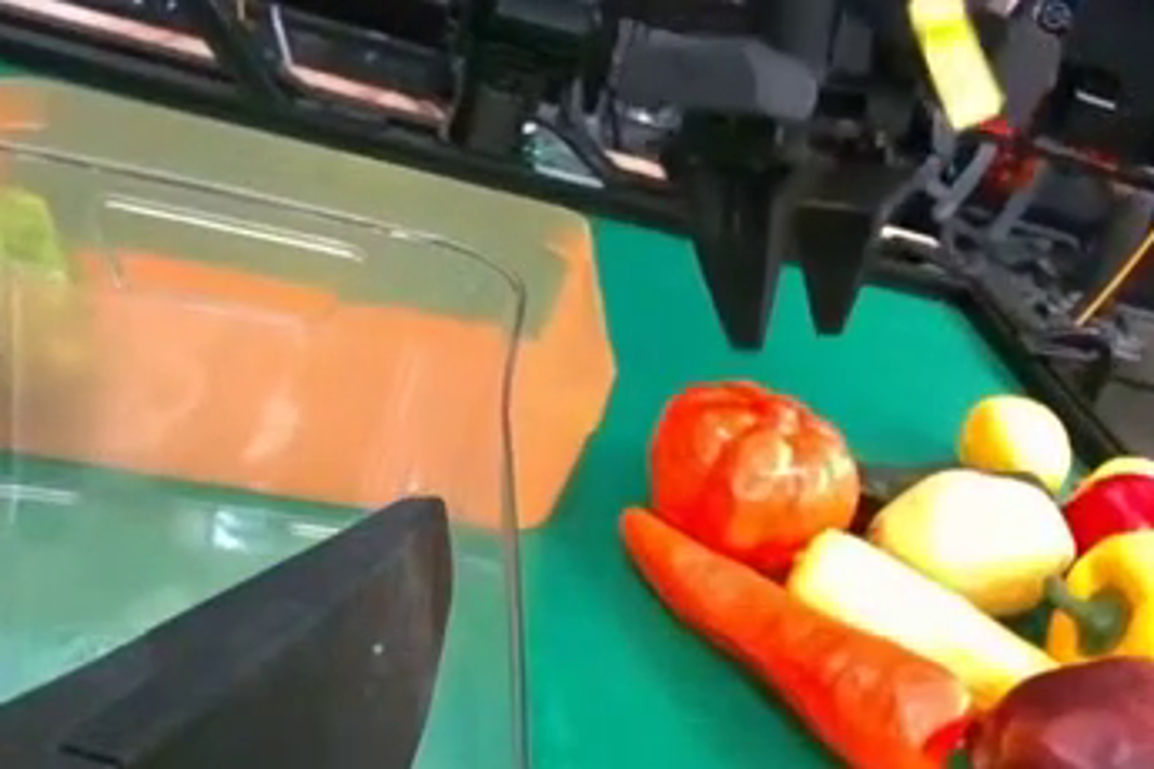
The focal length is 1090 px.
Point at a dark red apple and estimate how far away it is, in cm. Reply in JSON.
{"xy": [1108, 760], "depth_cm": 30.2}
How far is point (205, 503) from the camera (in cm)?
35.6
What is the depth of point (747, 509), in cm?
38.3
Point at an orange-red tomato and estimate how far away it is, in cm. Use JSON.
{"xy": [754, 469], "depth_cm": 38.8}
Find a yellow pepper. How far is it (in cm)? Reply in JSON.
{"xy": [1118, 606], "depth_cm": 38.2}
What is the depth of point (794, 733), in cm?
34.7
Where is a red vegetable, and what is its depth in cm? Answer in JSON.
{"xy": [881, 703], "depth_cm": 32.3}
